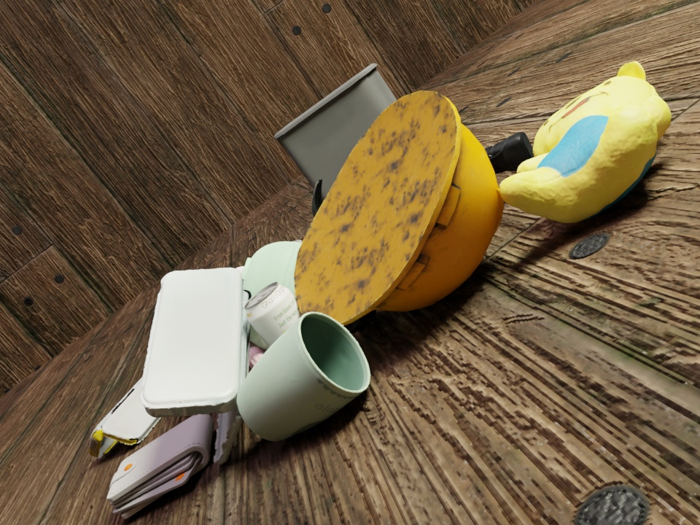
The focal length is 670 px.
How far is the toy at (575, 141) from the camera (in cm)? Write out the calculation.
Edge pixels: (510, 205), (664, 100)
Actual size across the line of sight ≈ 18.0 cm
Size in pixels = √((664 − 510)² + (205 − 100)²) = 186 px
Depth = focal length × actual size ÷ size in pixels = 670 × 18.0 ÷ 186 = 64.8 cm
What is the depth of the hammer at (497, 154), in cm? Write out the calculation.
Edge pixels: (312, 200), (532, 146)
Actual size across the line of sight ≈ 29.3 cm
Size in pixels = √((532 − 312)² + (200 − 146)²) = 227 px
Depth = focal length × actual size ÷ size in pixels = 670 × 29.3 ÷ 227 = 86.5 cm
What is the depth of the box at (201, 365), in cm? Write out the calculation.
Edge pixels: (241, 272), (214, 461)
Actual size across the line of sight ≈ 20.5 cm
Size in pixels = √((241 − 214)² + (461 − 272)²) = 191 px
Depth = focal length × actual size ÷ size in pixels = 670 × 20.5 ÷ 191 = 71.9 cm
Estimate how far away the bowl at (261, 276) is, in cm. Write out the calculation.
Edge pixels: (274, 241), (260, 347)
Actual size across the line of sight ≈ 13.6 cm
Size in pixels = √((274 − 260)² + (347 − 241)²) = 107 px
Depth = focal length × actual size ÷ size in pixels = 670 × 13.6 ÷ 107 = 85.2 cm
